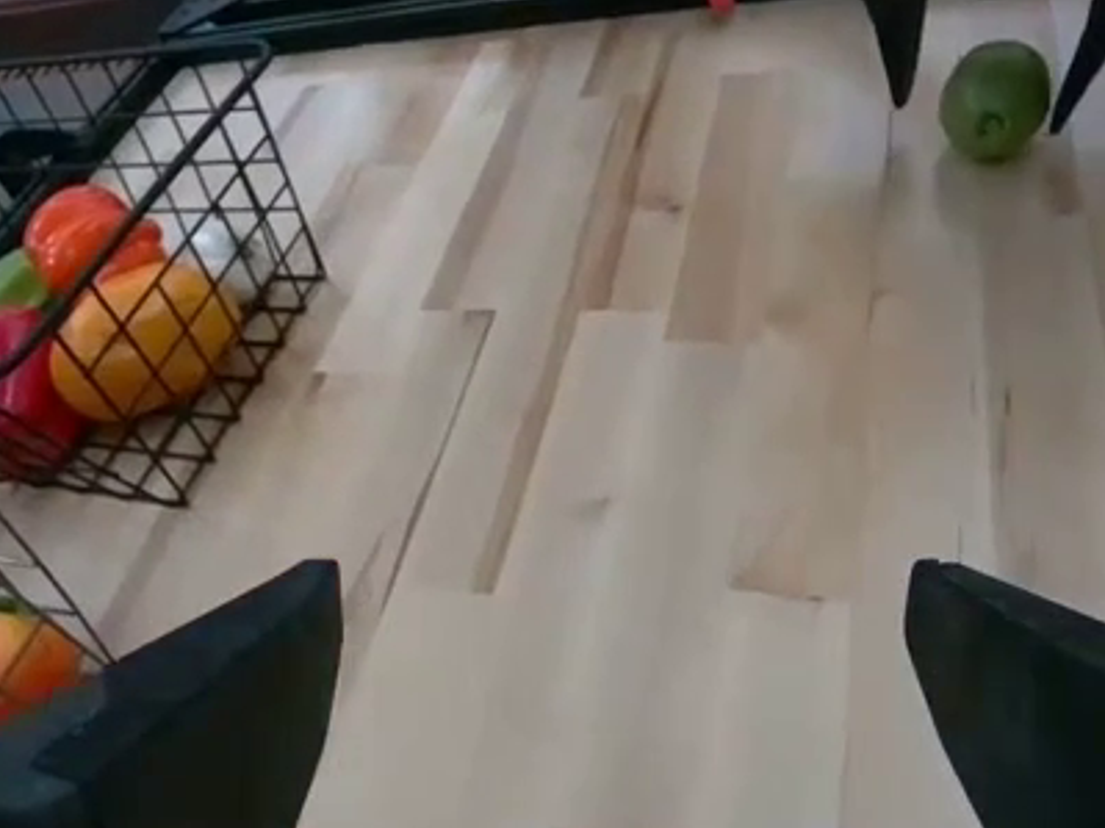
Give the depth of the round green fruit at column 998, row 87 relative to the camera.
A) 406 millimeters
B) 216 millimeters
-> A) 406 millimeters
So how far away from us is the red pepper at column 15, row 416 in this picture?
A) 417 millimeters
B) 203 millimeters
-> A) 417 millimeters
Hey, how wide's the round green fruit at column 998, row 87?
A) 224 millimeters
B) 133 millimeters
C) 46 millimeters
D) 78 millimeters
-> C) 46 millimeters
